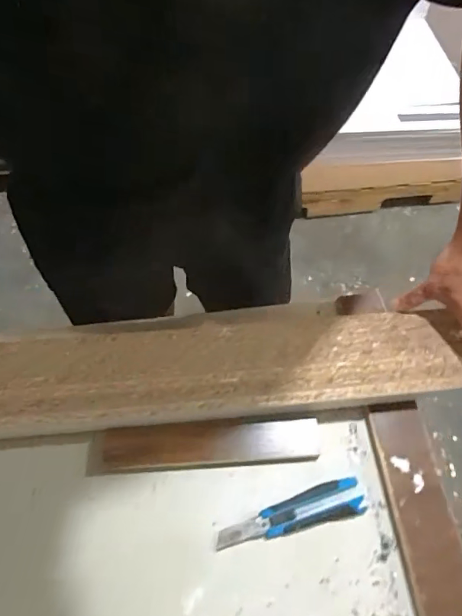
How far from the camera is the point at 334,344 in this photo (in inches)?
22.51

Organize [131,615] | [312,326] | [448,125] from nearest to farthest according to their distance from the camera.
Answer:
[131,615]
[312,326]
[448,125]

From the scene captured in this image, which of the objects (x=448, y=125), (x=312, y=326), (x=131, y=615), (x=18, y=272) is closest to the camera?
(x=131, y=615)

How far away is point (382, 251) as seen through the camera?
5.789 ft

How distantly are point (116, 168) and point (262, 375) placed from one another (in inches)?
13.96

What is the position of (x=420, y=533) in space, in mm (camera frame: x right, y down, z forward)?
(220, 257, 516)

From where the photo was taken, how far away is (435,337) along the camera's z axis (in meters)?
0.569

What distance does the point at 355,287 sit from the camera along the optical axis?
158.0 cm

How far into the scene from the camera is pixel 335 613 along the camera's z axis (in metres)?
0.499

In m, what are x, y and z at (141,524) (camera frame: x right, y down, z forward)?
(-0.102, 0.247, 0.541)

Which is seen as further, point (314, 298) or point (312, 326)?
point (314, 298)

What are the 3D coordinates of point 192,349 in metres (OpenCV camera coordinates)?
(-0.049, 0.052, 0.576)

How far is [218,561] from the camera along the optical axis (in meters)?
0.529

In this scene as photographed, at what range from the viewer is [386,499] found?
0.544m

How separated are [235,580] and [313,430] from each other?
0.187m

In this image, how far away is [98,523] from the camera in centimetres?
53.8

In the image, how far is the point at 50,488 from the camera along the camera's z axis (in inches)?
21.46

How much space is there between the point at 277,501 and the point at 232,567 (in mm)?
84

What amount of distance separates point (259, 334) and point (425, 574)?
322mm

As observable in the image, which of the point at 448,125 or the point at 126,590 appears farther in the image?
the point at 448,125

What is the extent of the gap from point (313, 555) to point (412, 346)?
0.276 metres

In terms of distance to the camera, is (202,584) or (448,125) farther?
(448,125)

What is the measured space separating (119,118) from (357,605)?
0.663m
